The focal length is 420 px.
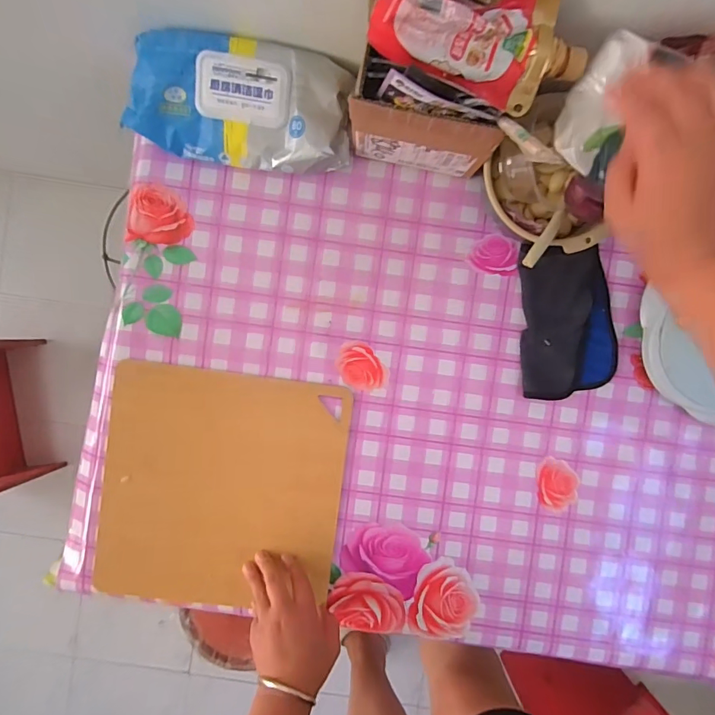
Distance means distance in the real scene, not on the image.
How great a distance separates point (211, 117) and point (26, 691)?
1.460 metres

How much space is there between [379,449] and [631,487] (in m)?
0.328

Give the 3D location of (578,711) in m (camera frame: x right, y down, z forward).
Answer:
(0.450, 0.720, 0.857)

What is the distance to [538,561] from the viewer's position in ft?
1.774

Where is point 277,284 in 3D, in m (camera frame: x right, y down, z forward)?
(-0.099, -0.090, 0.519)

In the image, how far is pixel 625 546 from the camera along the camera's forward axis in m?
0.548

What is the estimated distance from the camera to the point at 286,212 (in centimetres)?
51.5

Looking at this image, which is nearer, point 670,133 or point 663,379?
point 670,133

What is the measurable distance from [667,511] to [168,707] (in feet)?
4.371

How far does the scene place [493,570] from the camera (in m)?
0.541

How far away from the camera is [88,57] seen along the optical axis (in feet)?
4.225

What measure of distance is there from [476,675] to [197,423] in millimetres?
576

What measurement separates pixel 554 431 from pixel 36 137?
160.9 centimetres

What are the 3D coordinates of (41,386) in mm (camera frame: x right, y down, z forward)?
(-818, 76, 1090)

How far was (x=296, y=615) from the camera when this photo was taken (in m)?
0.467

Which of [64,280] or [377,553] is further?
[64,280]

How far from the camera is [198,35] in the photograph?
0.449 metres

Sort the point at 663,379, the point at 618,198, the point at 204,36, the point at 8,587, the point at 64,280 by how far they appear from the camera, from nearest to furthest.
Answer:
1. the point at 618,198
2. the point at 204,36
3. the point at 663,379
4. the point at 8,587
5. the point at 64,280

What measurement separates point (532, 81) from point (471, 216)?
0.560ft

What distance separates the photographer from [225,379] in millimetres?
523

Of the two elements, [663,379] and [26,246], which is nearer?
[663,379]

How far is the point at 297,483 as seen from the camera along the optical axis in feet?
1.742

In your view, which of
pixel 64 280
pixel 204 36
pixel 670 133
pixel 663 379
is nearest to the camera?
pixel 670 133
